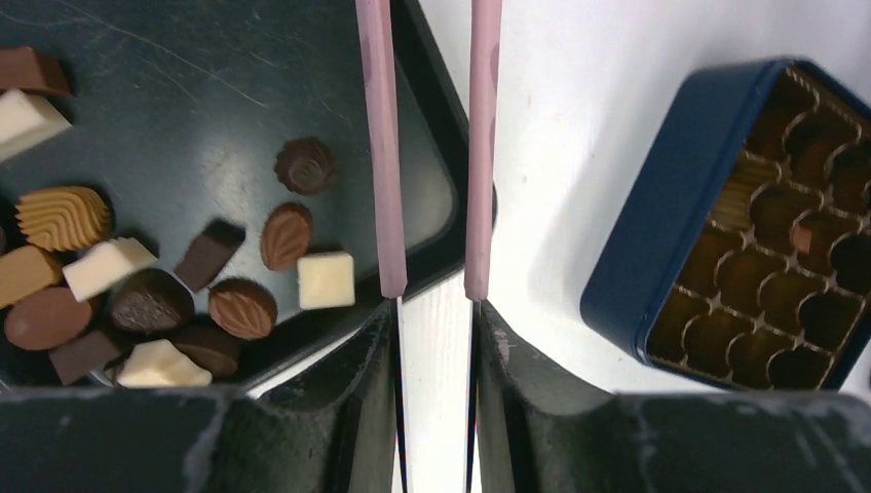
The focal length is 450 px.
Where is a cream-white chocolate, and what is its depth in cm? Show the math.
Location: (325, 269)
Opposite edges: (299, 282), (354, 278)
Size in pixels = √((354 - 299)² + (282 - 278)²) = 55 px
True size ≈ 2.7 cm
Depth = focal length · true size / size in pixels = 450 · 2.7 / 55 = 22.1 cm
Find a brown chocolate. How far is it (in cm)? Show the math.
Location: (306, 174)
Opposite edges: (276, 174), (334, 160)
Size in pixels = √((334 - 276)² + (174 - 160)²) = 60 px
True size ≈ 2.8 cm
Depth = focal length · true size / size in pixels = 450 · 2.8 / 60 = 21.0 cm
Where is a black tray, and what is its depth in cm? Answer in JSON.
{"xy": [210, 79], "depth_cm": 20.4}
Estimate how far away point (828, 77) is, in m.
0.233
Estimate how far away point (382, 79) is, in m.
0.100
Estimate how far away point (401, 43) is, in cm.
21.5
